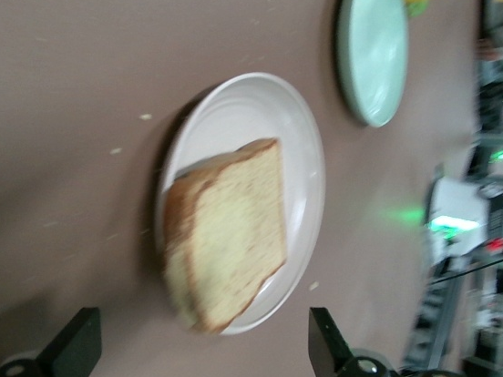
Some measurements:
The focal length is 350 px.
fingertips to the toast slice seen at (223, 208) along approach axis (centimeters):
6.7
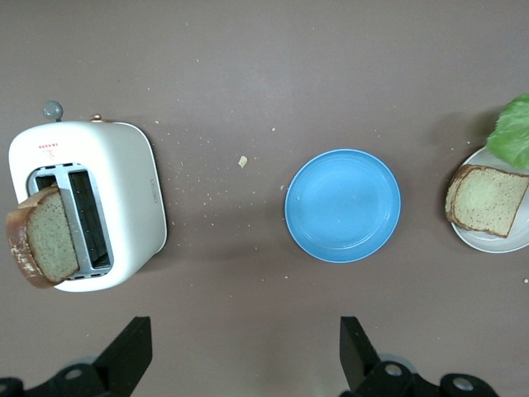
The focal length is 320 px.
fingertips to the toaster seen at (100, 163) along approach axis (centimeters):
23.7
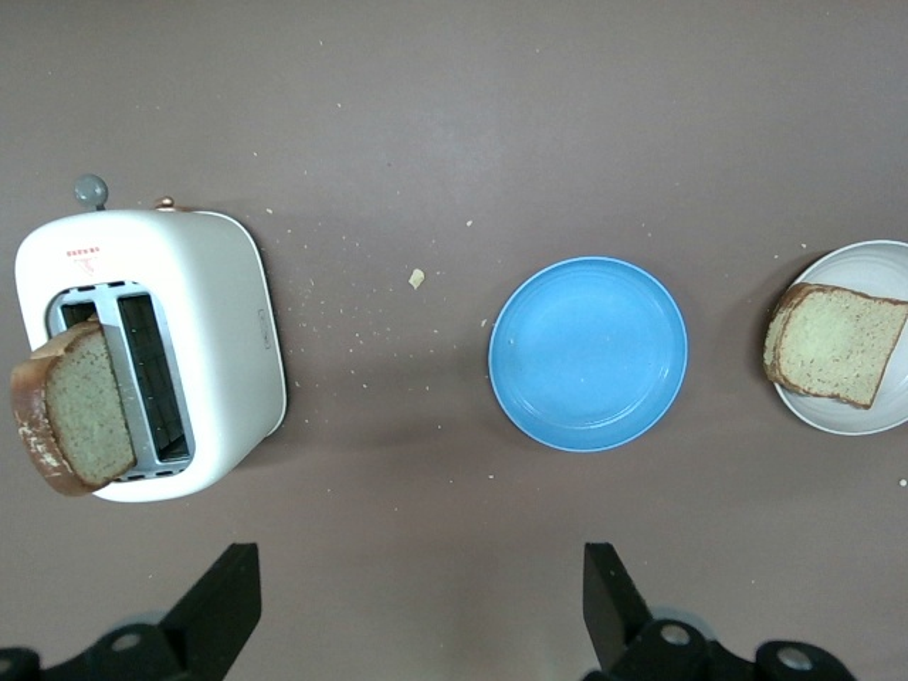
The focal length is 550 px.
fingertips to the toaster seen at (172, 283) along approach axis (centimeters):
23.7
